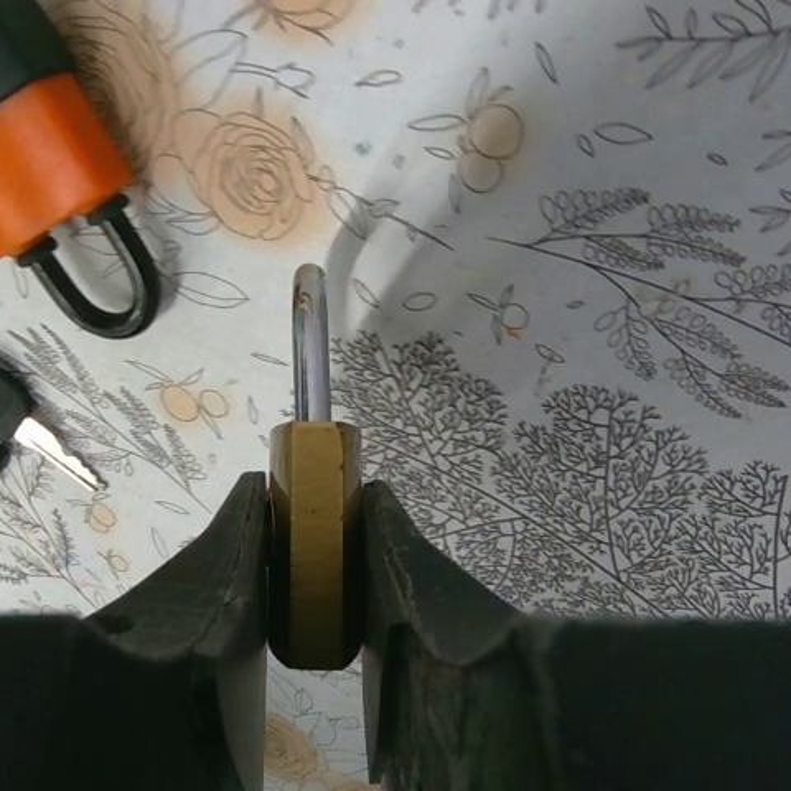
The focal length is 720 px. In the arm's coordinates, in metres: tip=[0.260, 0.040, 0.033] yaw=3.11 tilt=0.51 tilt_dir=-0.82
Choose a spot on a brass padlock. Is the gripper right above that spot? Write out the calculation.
Brass padlock: pixel (313, 478)
Spot straight below the gripper: (366, 420)
Gap right in the image ≈ 0.009 m, after correcting for the viewing angle (in raw pixels, the point is left of the landing spot)
Gap up in the image ≈ 0.023 m, after correcting for the viewing angle (in raw pixels, the point is below the landing spot)
Image right, in the arm's axes = (cos(yaw), sin(yaw)) = (cos(3.11), sin(3.11)) = (-1.000, 0.032)
Image up, in the arm's axes = (-sin(yaw), cos(yaw)) = (-0.032, -1.000)
Move = gap right × image right + gap up × image up = 0.009 × (-1.000, 0.032) + 0.023 × (-0.032, -1.000) = (-0.010, -0.023) m
New position = tip + move = (0.260, 0.040) + (-0.010, -0.023) = (0.250, 0.017) m
Length of the move = √((-0.010)² + (-0.023)²) = 0.025 m
Lined up (within 0.02 m)? 0.025 ≥ 0.02, so no
